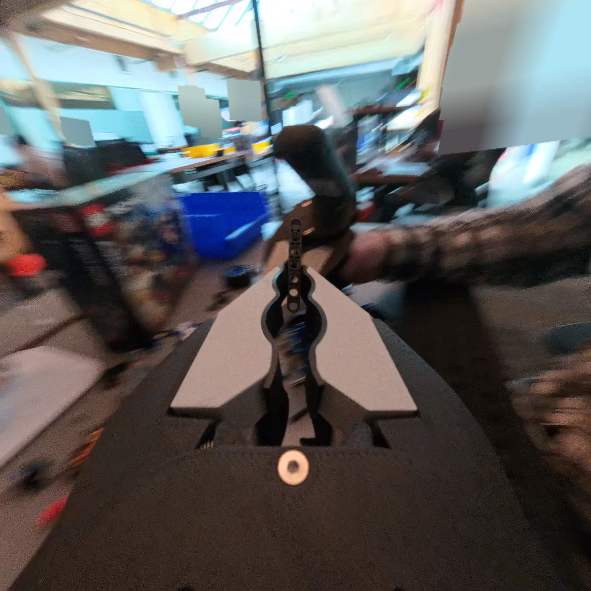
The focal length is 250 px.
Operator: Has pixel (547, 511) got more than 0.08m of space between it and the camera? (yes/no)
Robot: Yes.
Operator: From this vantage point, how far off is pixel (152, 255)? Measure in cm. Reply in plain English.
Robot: From where the picture was taken, pixel (152, 255) is about 36.0cm away.
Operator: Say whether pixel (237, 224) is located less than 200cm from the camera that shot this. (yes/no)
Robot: Yes.
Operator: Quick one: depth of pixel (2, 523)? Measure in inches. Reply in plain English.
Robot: Pixel (2, 523) appears at a camera distance of 7.7in.
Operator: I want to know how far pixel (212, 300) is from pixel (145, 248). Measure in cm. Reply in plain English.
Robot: Straight-line distance, pixel (212, 300) to pixel (145, 248): 12.8cm.
